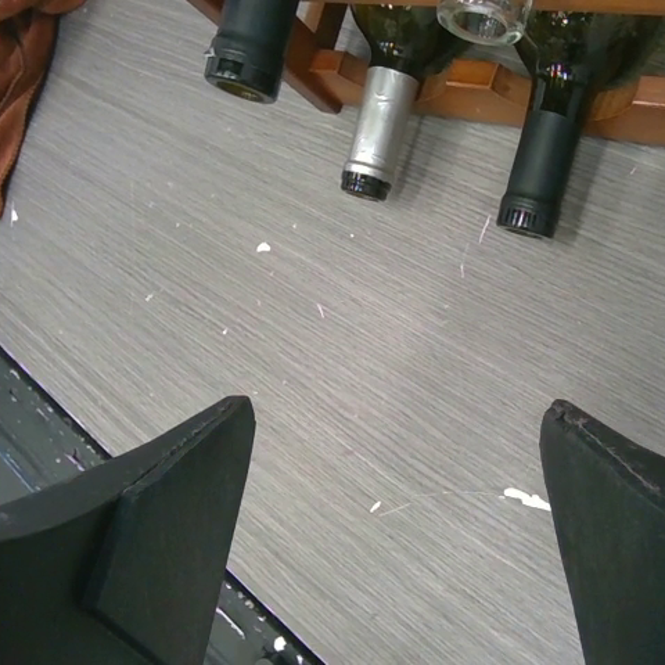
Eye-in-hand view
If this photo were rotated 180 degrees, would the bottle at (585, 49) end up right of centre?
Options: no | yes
no
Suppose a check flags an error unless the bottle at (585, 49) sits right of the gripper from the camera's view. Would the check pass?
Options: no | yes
yes
